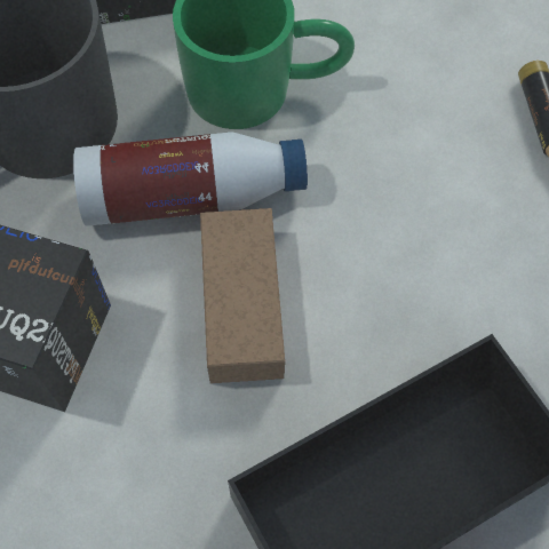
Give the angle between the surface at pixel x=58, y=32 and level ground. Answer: Roughly 87°
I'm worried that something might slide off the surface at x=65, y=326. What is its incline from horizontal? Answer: Roughly 90°
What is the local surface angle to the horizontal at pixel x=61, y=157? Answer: Roughly 87°
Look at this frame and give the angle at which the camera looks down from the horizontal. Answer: Roughly 64°
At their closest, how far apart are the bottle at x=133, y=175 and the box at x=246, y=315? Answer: Roughly 0.6cm
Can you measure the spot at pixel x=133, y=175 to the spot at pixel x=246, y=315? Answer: Roughly 10.2cm
